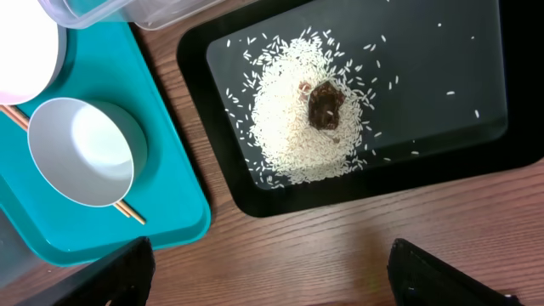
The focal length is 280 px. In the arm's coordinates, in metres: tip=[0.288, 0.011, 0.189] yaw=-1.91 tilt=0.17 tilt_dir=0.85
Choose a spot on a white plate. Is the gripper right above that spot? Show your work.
White plate: at (32, 36)
Where the gripper would land: (301, 118)
Gap right in the image ≈ -0.286 m
Gap up in the image ≈ 0.075 m
Image right, in the arm's axes = (cos(yaw), sin(yaw)) = (cos(-1.91), sin(-1.91)) = (-0.333, -0.943)
Image up, in the arm's axes = (-sin(yaw), cos(yaw)) = (0.943, -0.333)
Move = gap right * image right + gap up * image up = -0.286 * (-0.333, -0.943) + 0.075 * (0.943, -0.333) = (0.166, 0.245) m
Goal = tip + move = (0.288, 0.011) + (0.166, 0.245) = (0.454, 0.256) m
Distance to move = sqrt(0.166^2 + 0.245^2) = 0.296 m
Lined up (within 0.02 m)? 0.296 >= 0.02, so no
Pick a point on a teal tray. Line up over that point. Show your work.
Teal tray: at (70, 232)
Where the gripper would land: (301, 118)
Gap right in the image ≈ -0.323 m
Gap up in the image ≈ -0.184 m
Image right, in the arm's axes = (cos(yaw), sin(yaw)) = (cos(-1.91), sin(-1.91)) = (-0.333, -0.943)
Image up, in the arm's axes = (-sin(yaw), cos(yaw)) = (0.943, -0.333)
Move = gap right * image right + gap up * image up = -0.323 * (-0.333, -0.943) + (-0.184) * (0.943, -0.333) = (-0.066, 0.366) m
Goal = tip + move = (0.288, 0.011) + (-0.066, 0.366) = (0.222, 0.377) m
Distance to move = sqrt((-0.066)^2 + 0.366^2) = 0.372 m
Lined up already (within 0.02 m)? 0.372 >= 0.02, so no
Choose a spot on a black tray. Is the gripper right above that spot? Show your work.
Black tray: at (467, 150)
Where the gripper would land: (301, 118)
Gap right in the image ≈ 0.155 m
Gap up in the image ≈ -0.023 m
Image right, in the arm's axes = (cos(yaw), sin(yaw)) = (cos(-1.91), sin(-1.91)) = (-0.333, -0.943)
Image up, in the arm's axes = (-sin(yaw), cos(yaw)) = (0.943, -0.333)
Move = gap right * image right + gap up * image up = 0.155 * (-0.333, -0.943) + (-0.023) * (0.943, -0.333) = (-0.073, -0.139) m
Goal = tip + move = (0.288, 0.011) + (-0.073, -0.139) = (0.215, -0.128) m
Distance to move = sqrt((-0.073)^2 + (-0.139)^2) = 0.157 m
Lined up (within 0.02 m)? 0.157 >= 0.02, so no
